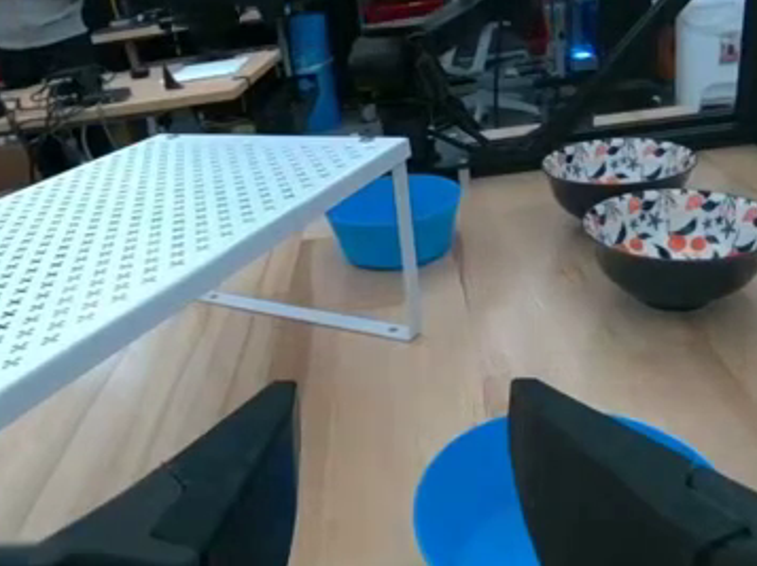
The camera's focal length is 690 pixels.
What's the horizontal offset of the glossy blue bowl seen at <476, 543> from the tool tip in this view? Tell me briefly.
4.5 cm to the right to line up with the glossy blue bowl seen at <476, 543>.

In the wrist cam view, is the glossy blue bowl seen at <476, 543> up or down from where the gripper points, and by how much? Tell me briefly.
Offset is 14.6 cm down.

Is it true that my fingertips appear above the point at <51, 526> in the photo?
Yes.

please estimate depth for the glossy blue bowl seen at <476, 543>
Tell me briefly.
Looks like 29.6 cm.

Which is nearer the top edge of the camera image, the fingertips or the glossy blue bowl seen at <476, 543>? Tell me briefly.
The fingertips are closer to the top edge than the glossy blue bowl seen at <476, 543>.

